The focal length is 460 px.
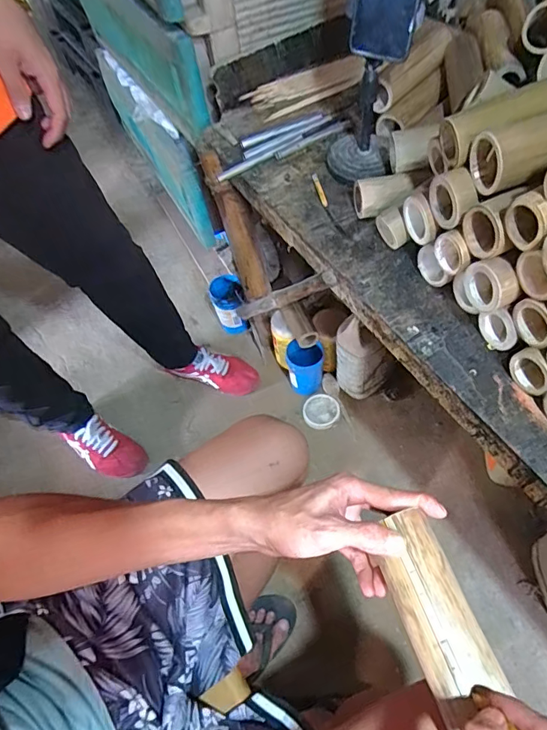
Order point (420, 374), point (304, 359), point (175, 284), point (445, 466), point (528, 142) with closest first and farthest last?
point (528, 142)
point (420, 374)
point (445, 466)
point (304, 359)
point (175, 284)

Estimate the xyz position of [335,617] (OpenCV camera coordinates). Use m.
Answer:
(0.123, 0.490, 0.833)

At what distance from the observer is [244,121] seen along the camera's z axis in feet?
2.802

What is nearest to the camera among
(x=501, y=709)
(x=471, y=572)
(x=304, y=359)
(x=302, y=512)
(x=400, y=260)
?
(x=501, y=709)

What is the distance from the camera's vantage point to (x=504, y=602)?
2.632ft

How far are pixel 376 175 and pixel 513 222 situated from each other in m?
0.308

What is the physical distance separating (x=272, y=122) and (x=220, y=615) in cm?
76.5

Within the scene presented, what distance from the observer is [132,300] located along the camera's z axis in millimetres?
921

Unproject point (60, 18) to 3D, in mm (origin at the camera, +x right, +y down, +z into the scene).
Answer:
(-923, -1521, 2346)

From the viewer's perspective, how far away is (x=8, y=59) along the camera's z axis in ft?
1.974

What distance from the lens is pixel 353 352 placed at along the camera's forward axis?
39.16 inches

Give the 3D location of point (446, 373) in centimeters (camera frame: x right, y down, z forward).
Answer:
(20.6, 1.2, 52.5)

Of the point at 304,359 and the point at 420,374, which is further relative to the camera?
the point at 304,359

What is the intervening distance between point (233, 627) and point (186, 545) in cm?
19.2

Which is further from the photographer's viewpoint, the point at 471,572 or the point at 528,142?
the point at 471,572

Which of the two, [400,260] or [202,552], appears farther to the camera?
[400,260]

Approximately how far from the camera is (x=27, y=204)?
25.72 inches

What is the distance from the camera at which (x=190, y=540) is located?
37.7cm

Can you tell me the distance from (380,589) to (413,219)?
440 millimetres

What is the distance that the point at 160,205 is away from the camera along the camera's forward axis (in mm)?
1701

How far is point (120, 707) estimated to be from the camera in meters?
0.403

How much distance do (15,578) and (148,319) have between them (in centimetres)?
67.0

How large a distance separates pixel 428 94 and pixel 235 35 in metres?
0.333
